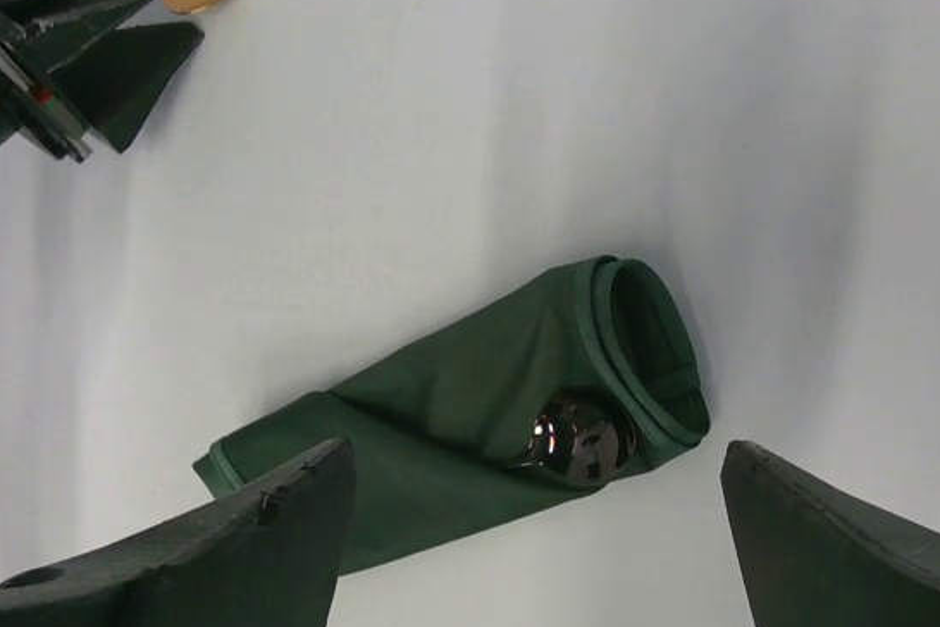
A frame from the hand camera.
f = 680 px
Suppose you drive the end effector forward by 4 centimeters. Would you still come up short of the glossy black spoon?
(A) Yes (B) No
(A)
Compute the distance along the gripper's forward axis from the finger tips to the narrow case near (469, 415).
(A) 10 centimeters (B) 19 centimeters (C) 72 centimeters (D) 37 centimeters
(A)
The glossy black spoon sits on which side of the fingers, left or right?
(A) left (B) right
(B)
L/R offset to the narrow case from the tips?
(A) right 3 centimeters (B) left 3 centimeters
(B)
